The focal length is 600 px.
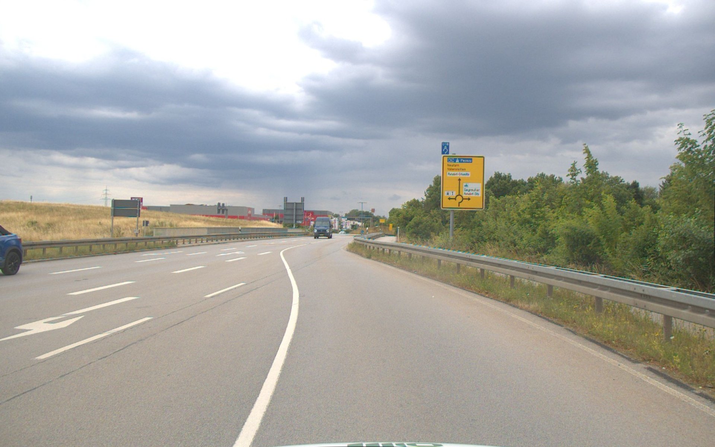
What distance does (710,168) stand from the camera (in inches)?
541

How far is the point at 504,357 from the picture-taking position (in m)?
6.95

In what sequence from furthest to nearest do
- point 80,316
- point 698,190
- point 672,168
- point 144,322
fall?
point 672,168
point 698,190
point 80,316
point 144,322

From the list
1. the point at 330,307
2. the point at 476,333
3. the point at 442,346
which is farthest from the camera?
the point at 330,307

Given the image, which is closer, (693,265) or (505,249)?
(693,265)

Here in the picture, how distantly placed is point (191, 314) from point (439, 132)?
23.9 meters

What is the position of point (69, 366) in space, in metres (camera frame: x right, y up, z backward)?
(-3.19, -1.52, -6.53)

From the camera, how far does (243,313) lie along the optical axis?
10424 millimetres

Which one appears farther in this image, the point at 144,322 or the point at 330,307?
the point at 330,307

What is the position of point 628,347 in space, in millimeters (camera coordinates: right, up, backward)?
(3322, -1519, -7528)

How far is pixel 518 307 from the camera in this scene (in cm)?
1123

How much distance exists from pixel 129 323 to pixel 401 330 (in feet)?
13.7

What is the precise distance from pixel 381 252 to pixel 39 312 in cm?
2088

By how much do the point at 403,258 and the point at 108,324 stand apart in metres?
16.6

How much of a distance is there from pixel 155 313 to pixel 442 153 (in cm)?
2388

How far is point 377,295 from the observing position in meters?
13.1

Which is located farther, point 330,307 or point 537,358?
point 330,307

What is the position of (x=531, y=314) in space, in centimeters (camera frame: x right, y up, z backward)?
(290, -155, -1035)

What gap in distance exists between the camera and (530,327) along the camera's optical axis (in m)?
9.06

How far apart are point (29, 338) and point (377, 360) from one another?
4.75 meters

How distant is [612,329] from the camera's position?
813 cm

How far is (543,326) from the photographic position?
9.14 metres

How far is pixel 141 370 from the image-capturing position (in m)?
6.40
